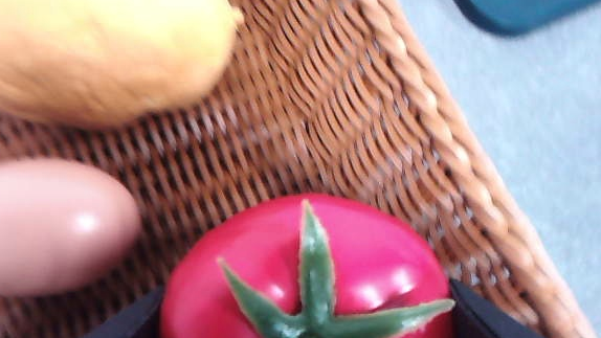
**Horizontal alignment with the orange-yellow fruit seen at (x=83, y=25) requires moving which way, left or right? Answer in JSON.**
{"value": "left"}

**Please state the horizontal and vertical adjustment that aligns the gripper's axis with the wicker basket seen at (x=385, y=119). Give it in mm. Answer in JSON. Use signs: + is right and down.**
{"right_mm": 25, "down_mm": -34}

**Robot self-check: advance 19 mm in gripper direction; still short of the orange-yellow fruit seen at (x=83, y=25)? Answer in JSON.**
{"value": true}

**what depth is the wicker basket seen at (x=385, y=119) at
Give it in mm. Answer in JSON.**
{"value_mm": 163}

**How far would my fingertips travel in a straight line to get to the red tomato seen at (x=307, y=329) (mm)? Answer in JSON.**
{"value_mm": 18}

